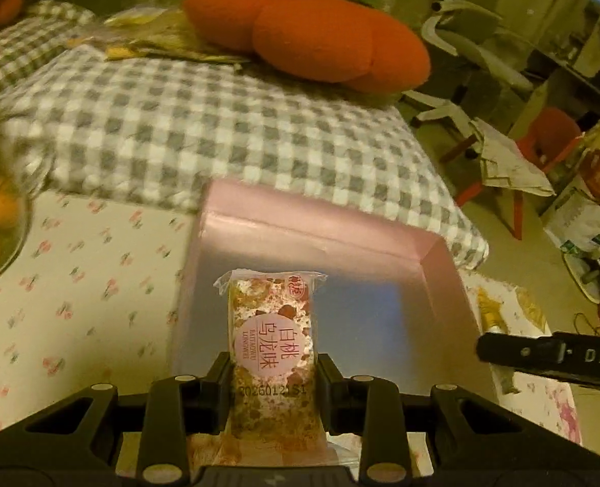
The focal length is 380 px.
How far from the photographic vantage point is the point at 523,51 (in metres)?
1.733

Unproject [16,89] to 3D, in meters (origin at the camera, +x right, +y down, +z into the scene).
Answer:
(-0.315, -0.185, 0.316)

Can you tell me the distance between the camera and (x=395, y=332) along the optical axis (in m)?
0.338

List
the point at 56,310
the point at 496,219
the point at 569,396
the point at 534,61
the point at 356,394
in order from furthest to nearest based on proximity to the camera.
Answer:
the point at 534,61 > the point at 496,219 > the point at 569,396 > the point at 56,310 > the point at 356,394

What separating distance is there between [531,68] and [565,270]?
4.182 ft

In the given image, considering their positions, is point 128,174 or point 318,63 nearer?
point 128,174

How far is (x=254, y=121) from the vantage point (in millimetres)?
377

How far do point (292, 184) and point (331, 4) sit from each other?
243mm

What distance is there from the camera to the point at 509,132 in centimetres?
193.9

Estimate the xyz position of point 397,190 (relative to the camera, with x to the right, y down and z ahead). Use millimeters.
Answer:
(107, -59, 407)

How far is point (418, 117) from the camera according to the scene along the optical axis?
165.9cm

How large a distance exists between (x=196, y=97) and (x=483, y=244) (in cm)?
39.2

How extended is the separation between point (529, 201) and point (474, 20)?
92.7cm

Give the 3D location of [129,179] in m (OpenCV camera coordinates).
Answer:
(-0.158, -0.062, 0.327)

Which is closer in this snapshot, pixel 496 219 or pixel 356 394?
pixel 356 394

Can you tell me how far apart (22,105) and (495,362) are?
1.441 ft

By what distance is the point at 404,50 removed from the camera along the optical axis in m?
0.452

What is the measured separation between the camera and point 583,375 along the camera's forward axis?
0.128 meters

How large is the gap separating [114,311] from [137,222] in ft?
0.313

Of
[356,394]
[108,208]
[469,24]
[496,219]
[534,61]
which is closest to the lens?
[356,394]

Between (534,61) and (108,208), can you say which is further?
(534,61)

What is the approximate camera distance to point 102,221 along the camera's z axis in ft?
1.021

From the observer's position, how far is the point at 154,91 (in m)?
0.354
